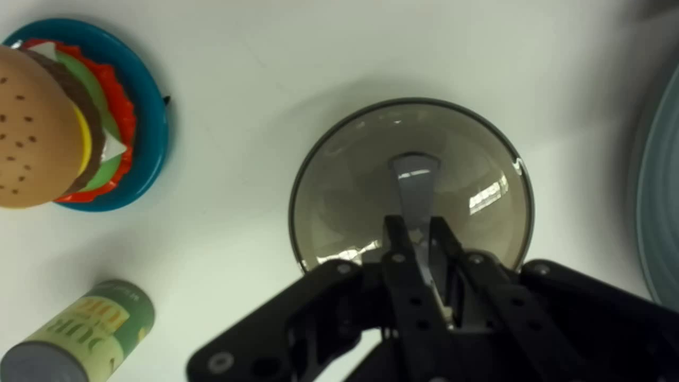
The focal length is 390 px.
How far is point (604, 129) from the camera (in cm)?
19.7
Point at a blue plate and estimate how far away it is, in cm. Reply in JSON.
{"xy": [104, 49], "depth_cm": 18.9}
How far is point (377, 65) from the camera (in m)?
0.19
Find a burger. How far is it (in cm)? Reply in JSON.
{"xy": [67, 107], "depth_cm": 15.9}
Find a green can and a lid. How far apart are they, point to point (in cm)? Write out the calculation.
Green can: at (78, 348), depth ≈ 19.0 cm
Lid: at (416, 161), depth ≈ 17.0 cm
Difference in the image plane ≈ 18.4 cm
Depth difference = 19.0 − 17.0 = 2.0 cm
Total distance = √(difference in the image plane² + depth difference²) = √(18.4² + 2.0²) = 18.5 cm
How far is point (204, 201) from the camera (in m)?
0.22
